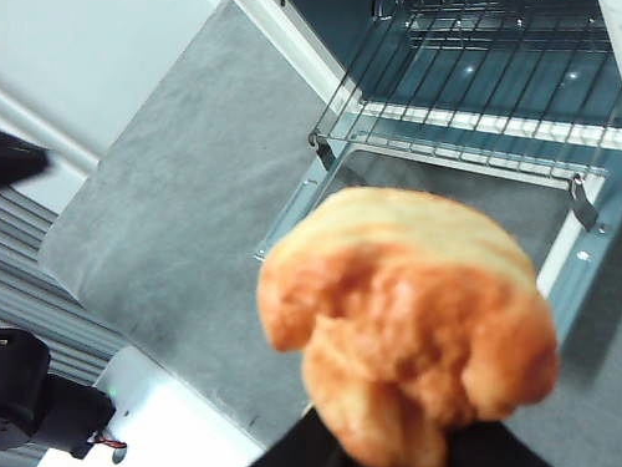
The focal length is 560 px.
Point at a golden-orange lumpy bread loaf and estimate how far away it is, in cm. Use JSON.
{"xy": [406, 297], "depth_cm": 8.0}
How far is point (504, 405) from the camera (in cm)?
8.5
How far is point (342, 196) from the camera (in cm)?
10.2
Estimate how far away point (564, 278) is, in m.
0.346
